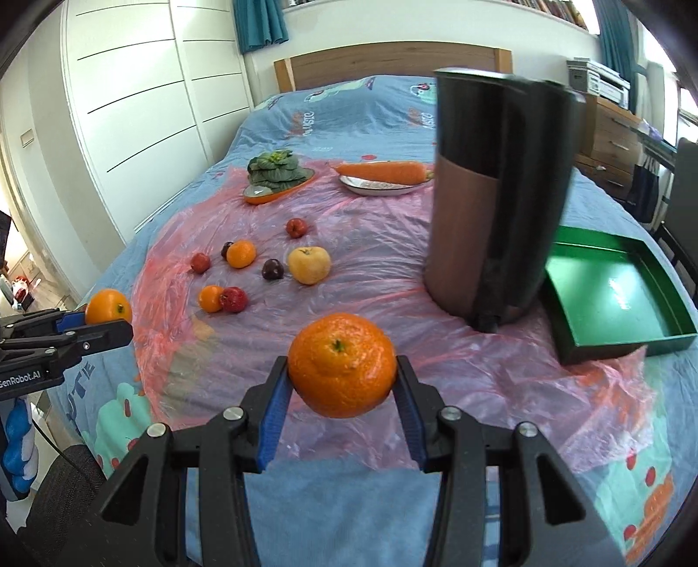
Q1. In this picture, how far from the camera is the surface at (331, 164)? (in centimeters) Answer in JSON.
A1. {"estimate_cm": 57.5}

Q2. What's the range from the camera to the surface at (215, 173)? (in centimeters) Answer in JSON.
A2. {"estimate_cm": 84.6}

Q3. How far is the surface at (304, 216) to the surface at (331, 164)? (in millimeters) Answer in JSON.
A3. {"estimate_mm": 217}

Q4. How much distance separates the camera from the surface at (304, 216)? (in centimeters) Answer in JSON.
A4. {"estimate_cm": 44.4}

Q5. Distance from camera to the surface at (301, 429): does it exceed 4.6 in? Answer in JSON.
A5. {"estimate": true}

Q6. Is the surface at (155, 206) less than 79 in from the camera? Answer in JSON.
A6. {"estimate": true}

